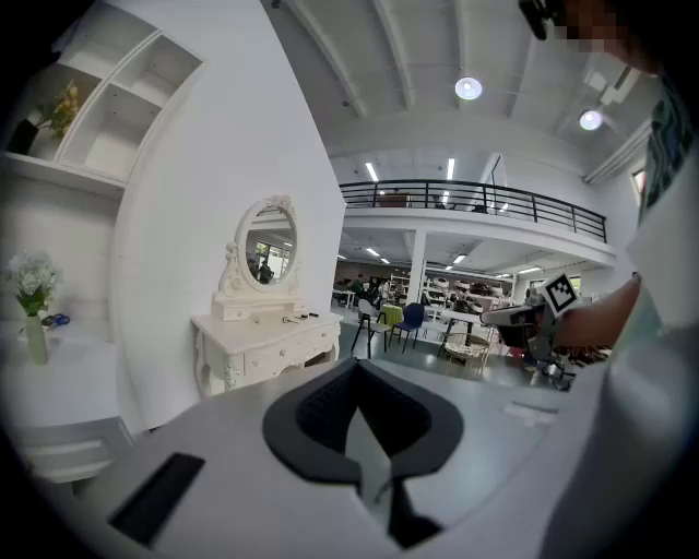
### Tell me which of the spot at pixel (x=435, y=354) and the dressing table located at (x=269, y=341) is more distant from the lens.
spot at pixel (x=435, y=354)

### How far away does the spot at pixel (x=218, y=224) sit from the point where this was shot? Use feet.
2.5

### Camera distance of the spot at pixel (x=450, y=166)? Use feet.
13.2

### distance camera the spot at pixel (x=423, y=294)
Use feet.
11.4

### Estimate how far the spot at pixel (x=218, y=224) lies from the dressing table located at (x=269, y=341) in the physical scene. Use feet.
2.3

